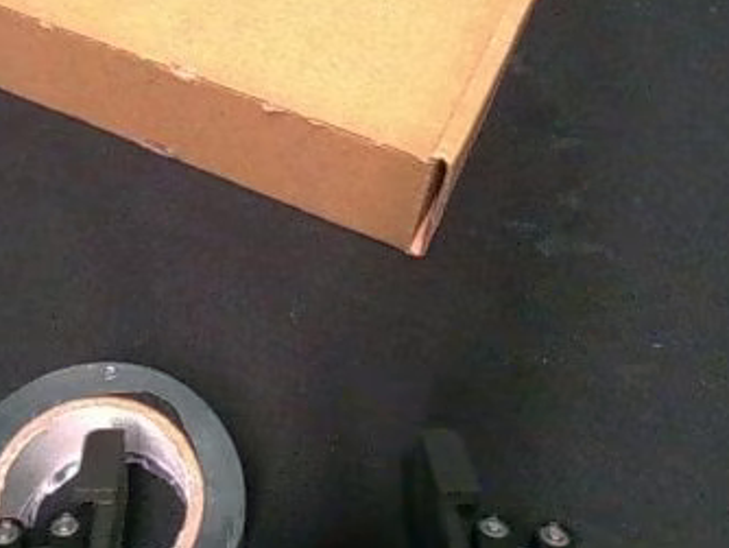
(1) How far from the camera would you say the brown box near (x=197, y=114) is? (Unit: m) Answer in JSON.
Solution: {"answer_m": 0.220}
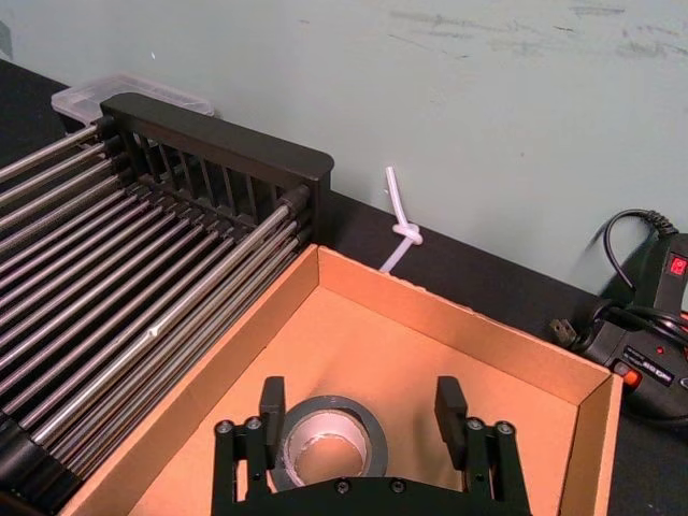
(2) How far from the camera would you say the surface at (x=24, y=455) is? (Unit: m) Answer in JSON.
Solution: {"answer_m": 0.156}
